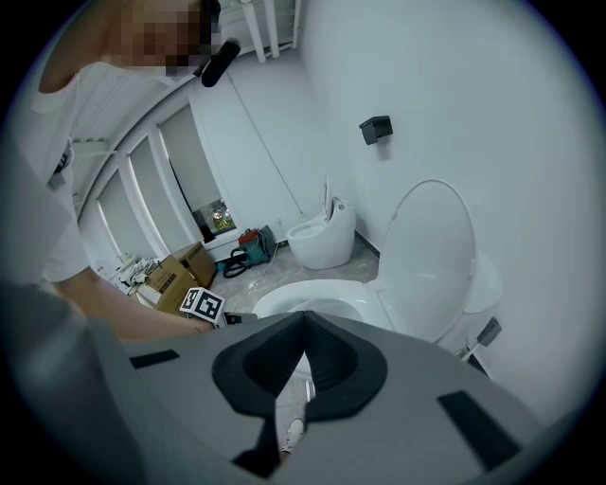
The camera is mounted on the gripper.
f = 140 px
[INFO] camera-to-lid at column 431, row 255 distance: 0.29 meters.
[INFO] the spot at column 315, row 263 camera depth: 1.33 meters.
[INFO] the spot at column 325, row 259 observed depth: 1.27 meters.
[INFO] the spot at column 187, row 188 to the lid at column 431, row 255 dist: 2.72 meters.
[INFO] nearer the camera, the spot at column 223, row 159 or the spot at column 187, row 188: The spot at column 223, row 159.
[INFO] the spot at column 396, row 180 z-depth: 0.72 meters.
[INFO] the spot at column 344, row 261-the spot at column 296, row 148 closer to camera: The spot at column 344, row 261.
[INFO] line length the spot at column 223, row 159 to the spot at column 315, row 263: 1.71 meters.
